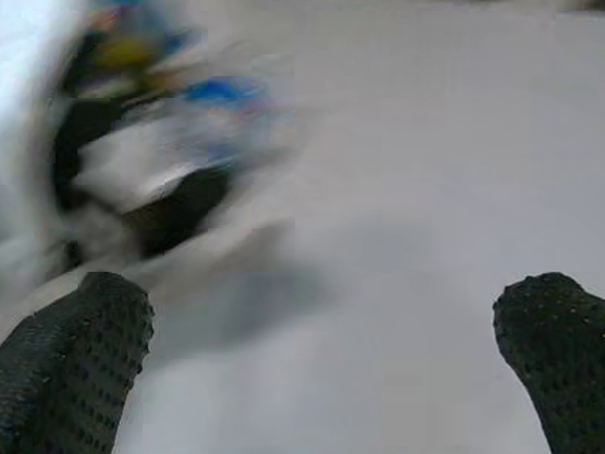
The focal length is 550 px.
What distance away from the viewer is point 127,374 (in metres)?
0.091

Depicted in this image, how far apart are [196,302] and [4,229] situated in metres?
0.077

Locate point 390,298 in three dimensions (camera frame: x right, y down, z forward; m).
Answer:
(0.036, 0.029, 0.222)

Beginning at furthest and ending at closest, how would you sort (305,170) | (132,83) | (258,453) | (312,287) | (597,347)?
(132,83) → (305,170) → (312,287) → (258,453) → (597,347)

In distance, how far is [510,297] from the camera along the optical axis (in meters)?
0.100

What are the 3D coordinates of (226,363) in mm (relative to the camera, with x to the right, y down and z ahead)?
(-28, 50, 199)

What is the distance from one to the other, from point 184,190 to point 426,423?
14.0cm

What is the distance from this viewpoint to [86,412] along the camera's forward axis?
74 mm

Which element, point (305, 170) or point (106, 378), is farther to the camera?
point (305, 170)

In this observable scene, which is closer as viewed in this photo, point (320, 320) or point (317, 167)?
point (320, 320)

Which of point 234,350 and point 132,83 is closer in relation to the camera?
point 234,350

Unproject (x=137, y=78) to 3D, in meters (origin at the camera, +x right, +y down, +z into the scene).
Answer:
(-0.129, -0.117, 0.435)

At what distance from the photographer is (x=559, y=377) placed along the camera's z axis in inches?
3.26

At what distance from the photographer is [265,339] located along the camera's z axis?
0.208 m

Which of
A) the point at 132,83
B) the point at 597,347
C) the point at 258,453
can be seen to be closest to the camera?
the point at 597,347

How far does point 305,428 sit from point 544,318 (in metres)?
0.106

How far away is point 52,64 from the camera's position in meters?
0.159

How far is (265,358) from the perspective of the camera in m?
0.201

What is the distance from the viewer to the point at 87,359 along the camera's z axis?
75 mm

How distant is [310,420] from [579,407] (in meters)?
0.112

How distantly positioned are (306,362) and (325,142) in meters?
0.180

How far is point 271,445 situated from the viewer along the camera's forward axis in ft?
0.556

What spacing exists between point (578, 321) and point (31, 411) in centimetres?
7.4
